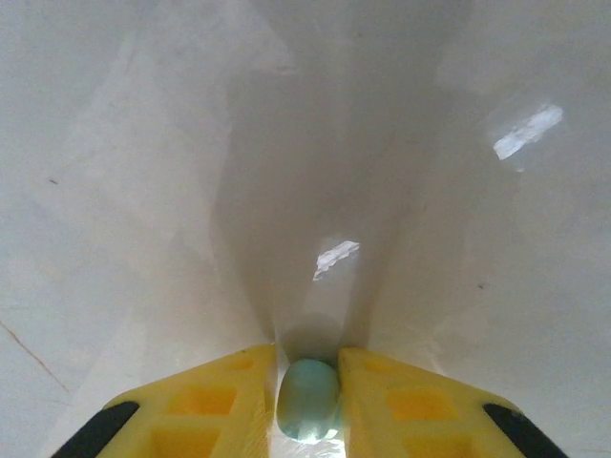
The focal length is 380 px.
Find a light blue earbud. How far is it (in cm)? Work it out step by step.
Location: (308, 401)
Edge pixels: (278, 401), (339, 401)
Size in the image = 339 - 278 = 61 px
Actual size ≈ 1.4 cm
Depth = focal length * actual size / size in the image = 380 * 1.4 / 61 = 8.7 cm
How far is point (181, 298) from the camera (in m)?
0.085
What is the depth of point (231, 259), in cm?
7.7
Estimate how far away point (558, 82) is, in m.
0.051
